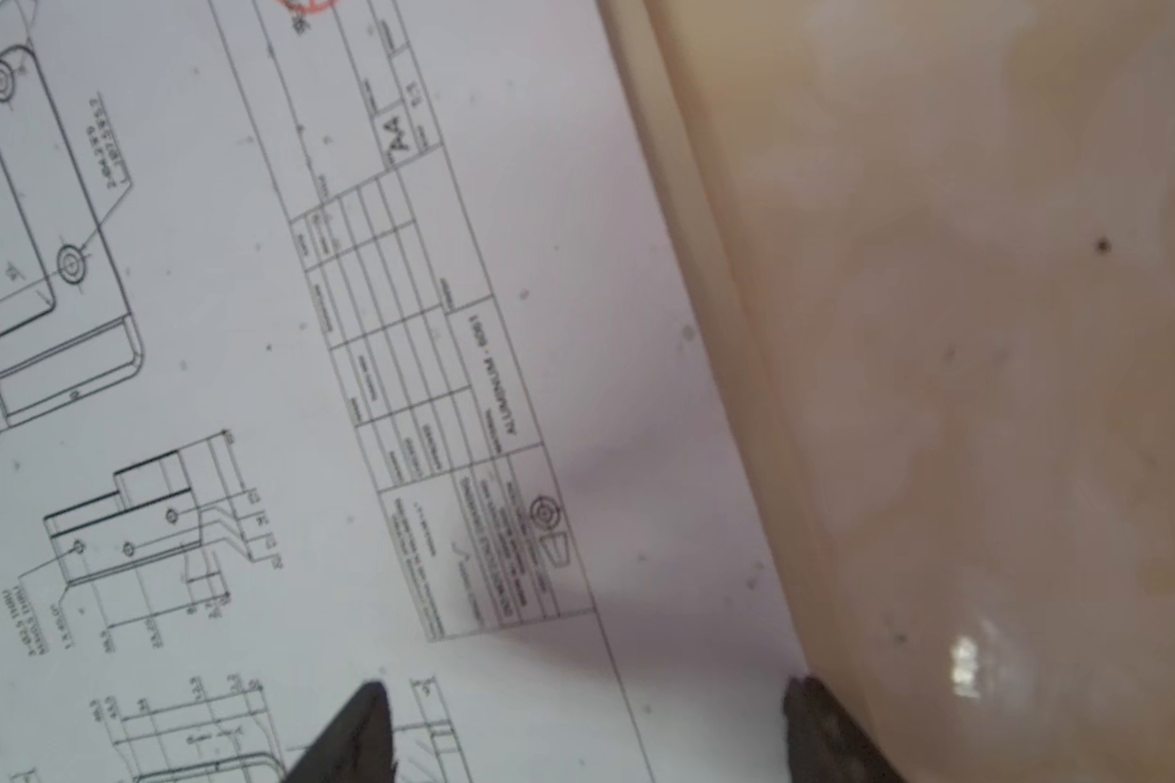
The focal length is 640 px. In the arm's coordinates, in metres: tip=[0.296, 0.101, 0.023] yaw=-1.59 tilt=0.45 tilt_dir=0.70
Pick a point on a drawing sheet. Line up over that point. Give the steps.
Drawing sheet: pixel (170, 195)
Going straight down, the gripper lands at: (602, 663)
Gap right in the picture ≈ -0.080 m
Gap up in the picture ≈ 0.074 m
Picture right, in the arm's axes = (cos(yaw), sin(yaw)) = (cos(-1.59), sin(-1.59)) = (-0.019, -1.000)
Picture up, in the arm's axes = (-sin(yaw), cos(yaw)) = (1.000, -0.019)
Move = gap right × picture right + gap up × picture up = -0.080 × (-0.019, -1.000) + 0.074 × (1.000, -0.019) = (0.076, 0.079) m
Target = tip + move = (0.296, 0.101) + (0.076, 0.079) = (0.372, 0.180) m
Distance to move = √(0.076² + 0.079²) = 0.110 m
Already lined up (within 0.02 m)? 0.110 ≥ 0.02, so no
